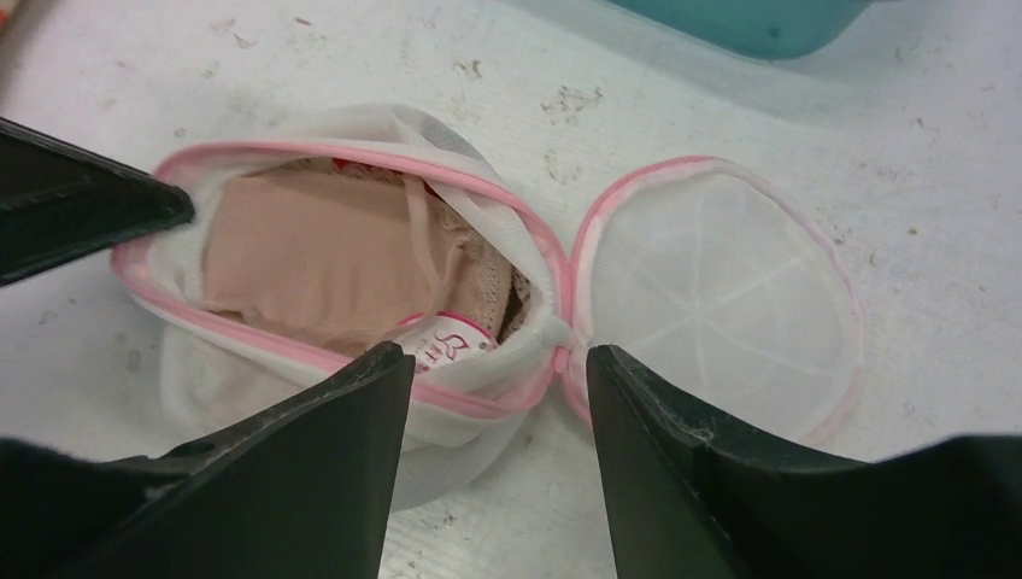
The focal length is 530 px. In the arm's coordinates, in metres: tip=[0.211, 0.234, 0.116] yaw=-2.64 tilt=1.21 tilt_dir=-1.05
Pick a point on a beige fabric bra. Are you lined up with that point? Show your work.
Beige fabric bra: pixel (342, 253)
Going straight down, the gripper lands at: (502, 370)
Offset right in the image ≈ -0.065 m
Offset up in the image ≈ 0.052 m
Image right, in the arm's axes = (cos(yaw), sin(yaw)) = (cos(-2.64), sin(-2.64)) = (-0.877, -0.481)
Image up, in the arm's axes = (-sin(yaw), cos(yaw)) = (0.481, -0.877)
Move = offset right × image right + offset up × image up = -0.065 × (-0.877, -0.481) + 0.052 × (0.481, -0.877) = (0.082, -0.014) m
Goal = tip + move = (0.211, 0.234) + (0.082, -0.014) = (0.293, 0.220) m
Distance to move = √(0.082² + (-0.014)²) = 0.083 m
Lined up (within 0.02 m)? 0.083 ≥ 0.02, so no
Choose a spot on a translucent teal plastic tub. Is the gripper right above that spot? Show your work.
Translucent teal plastic tub: pixel (768, 29)
Going straight down, the gripper lands at: (502, 370)
Offset right in the image ≈ 0.147 m
Offset up in the image ≈ 0.204 m
Image right, in the arm's axes = (cos(yaw), sin(yaw)) = (cos(-2.64), sin(-2.64)) = (-0.877, -0.481)
Image up, in the arm's axes = (-sin(yaw), cos(yaw)) = (0.481, -0.877)
Move = offset right × image right + offset up × image up = 0.147 × (-0.877, -0.481) + 0.204 × (0.481, -0.877) = (-0.031, -0.250) m
Goal = tip + move = (0.211, 0.234) + (-0.031, -0.250) = (0.180, -0.016) m
Distance to move = √((-0.031)² + (-0.250)²) = 0.252 m
Lined up (within 0.02 m)? 0.252 ≥ 0.02, so no
